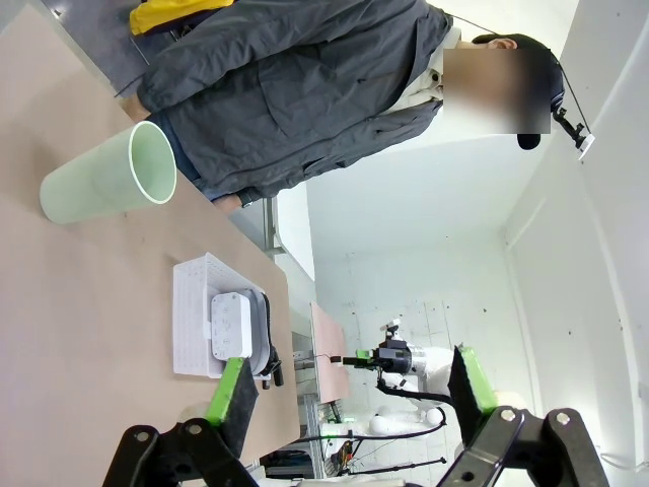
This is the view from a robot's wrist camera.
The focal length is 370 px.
point (574, 391) vs point (181, 434) nearer = point (181, 434)
point (544, 25) depth = 191 cm
point (85, 165) z-depth = 30 cm
depth reading for point (607, 257) = 196 cm
nearer item, point (575, 435) vs point (574, 301) = point (575, 435)
